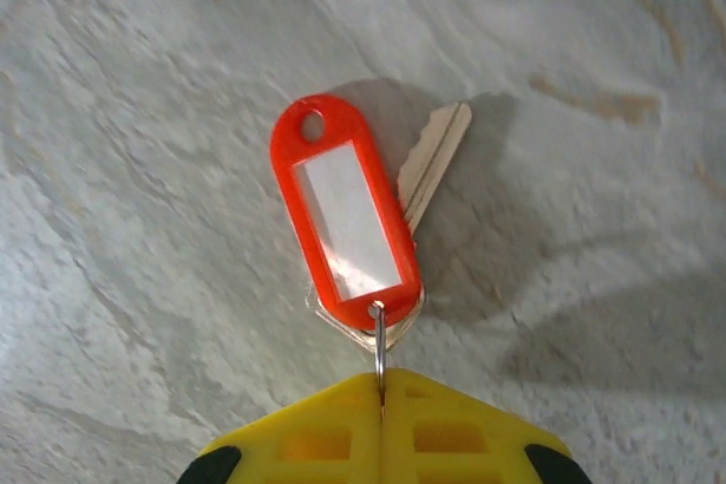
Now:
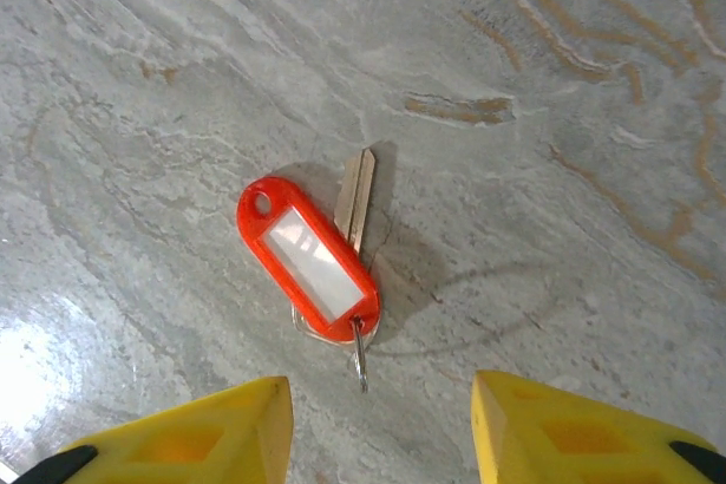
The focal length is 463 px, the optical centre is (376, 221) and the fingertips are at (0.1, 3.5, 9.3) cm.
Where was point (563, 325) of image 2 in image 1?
[661, 368]
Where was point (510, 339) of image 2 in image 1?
[595, 377]
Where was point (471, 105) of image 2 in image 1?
[612, 97]
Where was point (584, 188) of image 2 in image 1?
[724, 215]
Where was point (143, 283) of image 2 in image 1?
[127, 253]
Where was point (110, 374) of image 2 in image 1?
[58, 362]
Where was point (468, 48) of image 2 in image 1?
[623, 27]
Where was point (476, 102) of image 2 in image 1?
[619, 94]
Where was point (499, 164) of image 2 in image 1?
[630, 173]
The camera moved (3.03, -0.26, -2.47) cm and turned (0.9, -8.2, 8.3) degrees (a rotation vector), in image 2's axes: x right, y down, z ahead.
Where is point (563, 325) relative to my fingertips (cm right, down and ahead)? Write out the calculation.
In image 1: (661, 368)
Lens distortion: small
Corrected for the turn = (661, 368) rotated by (-0.9, 8.2, -8.3) degrees = (786, 340)
Parallax in x = 786 - 563 = 223 px
Pixels from centre = 786 - 376 = 410 px
Depth = (focal length * move right - pixels from centre * move ahead) / parallax = (463 * 3.03 - 410 * (-2.47)) / 223 = (1402.89 - (-1012.7)) / 223 = 2415.59 / 223 = 10.8 cm
Right of the camera = (x - centre x) * depth / focal length = (563 - 376) * 10.8 / 463 = 4.4 cm
Down from the camera = (y - centre y) * depth / focal length = (325 - 221) * 10.8 / 463 = 2.4 cm
From the fingertips = (right, down, depth) - fingertips = (4.4, 2.4, 10.8) - (0.1, 3.5, 9.3) = (4.3, -1.1, 1.5) cm
Between the fingers? no
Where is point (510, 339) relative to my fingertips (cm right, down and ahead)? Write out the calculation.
In image 1: (595, 377)
Lens distortion: small
Corrected for the turn = (595, 377) rotated by (-0.9, 8.2, -8.3) degrees = (707, 358)
Parallax in x = 707 - 510 = 197 px
Pixels from centre = 707 - 376 = 331 px
Depth = (focal length * move right - pixels from centre * move ahead) / parallax = (463 * 3.03 - 331 * (-2.47)) / 197 = (1402.89 - (-817.57)) / 197 = 2220.46 / 197 = 11.3 cm
Right of the camera = (x - centre x) * depth / focal length = (510 - 376) * 11.3 / 463 = 3.3 cm
Down from the camera = (y - centre y) * depth / focal length = (339 - 221) * 11.3 / 463 = 2.9 cm
From the fingertips = (right, down, depth) - fingertips = (3.3, 2.9, 11.3) - (0.1, 3.5, 9.3) = (3.2, -0.6, 2.0) cm
Between the fingers? no
